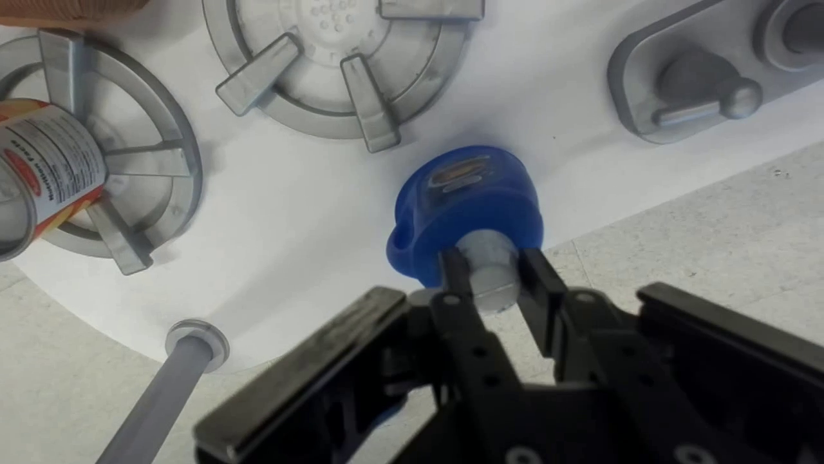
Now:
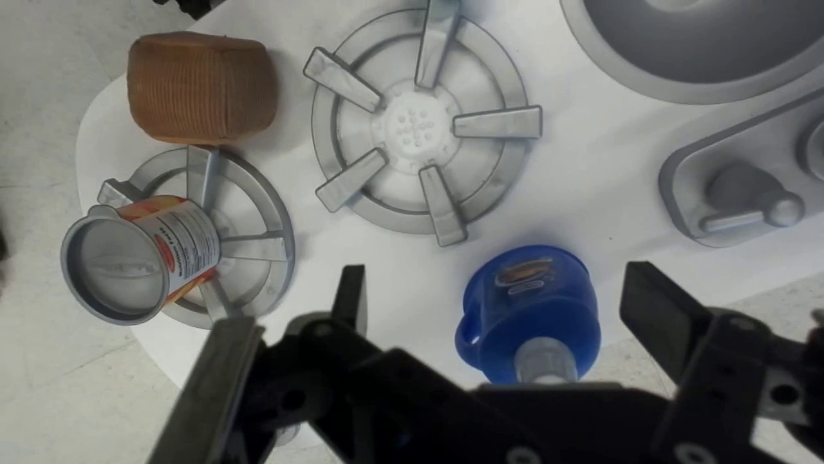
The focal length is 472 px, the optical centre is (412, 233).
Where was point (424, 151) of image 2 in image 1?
[346, 38]
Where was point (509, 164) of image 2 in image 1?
[446, 52]
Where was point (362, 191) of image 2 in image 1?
[274, 88]
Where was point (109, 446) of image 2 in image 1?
[35, 376]
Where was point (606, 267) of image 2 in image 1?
[549, 168]
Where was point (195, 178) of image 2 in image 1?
[56, 76]
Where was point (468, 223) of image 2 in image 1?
[400, 125]
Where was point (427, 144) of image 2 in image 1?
[349, 28]
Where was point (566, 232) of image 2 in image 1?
[508, 132]
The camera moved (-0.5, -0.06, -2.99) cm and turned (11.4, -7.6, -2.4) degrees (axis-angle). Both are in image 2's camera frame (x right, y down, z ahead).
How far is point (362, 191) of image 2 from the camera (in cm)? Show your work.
Same point in image 1: (274, 88)
Lens distortion: small
With the camera's turn undone = (274, 88) rotated by (-11.4, 7.6, 2.4) degrees = (348, 185)
Parallax in x = 348 - 362 = -14 px
Pixels from centre = 348 - 412 = -64 px
Depth = (focal length · move right - pixels from centre · move ahead) / parallax = (472 · (-0.5) - (-64) · (-2.99)) / (-14) = (-236 - 191.36) / (-14) = -427.36 / (-14) = 30.5 cm
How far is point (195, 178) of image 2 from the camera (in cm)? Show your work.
Same point in image 1: (56, 76)
Lens distortion: small
With the camera's turn undone = (56, 76) rotated by (-11.4, 7.6, 2.4) degrees = (163, 172)
Parallax in x = 163 - 195 = -32 px
Pixels from centre = 163 - 412 = -249 px
Depth = (focal length · move right - pixels from centre · move ahead) / parallax = (472 · (-0.5) - (-249) · (-2.99)) / (-32) = (-236 - 744.51) / (-32) = -980.51 / (-32) = 30.6 cm
